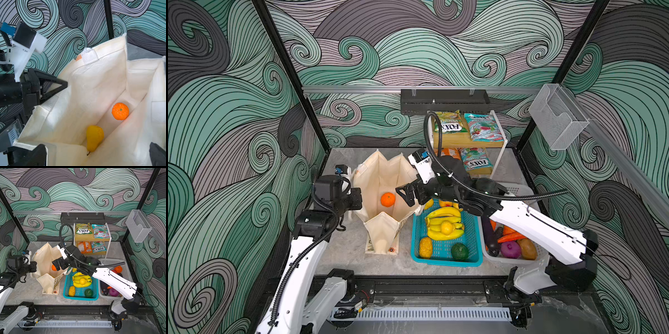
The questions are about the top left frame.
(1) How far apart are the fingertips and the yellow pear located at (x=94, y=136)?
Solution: 0.319 m
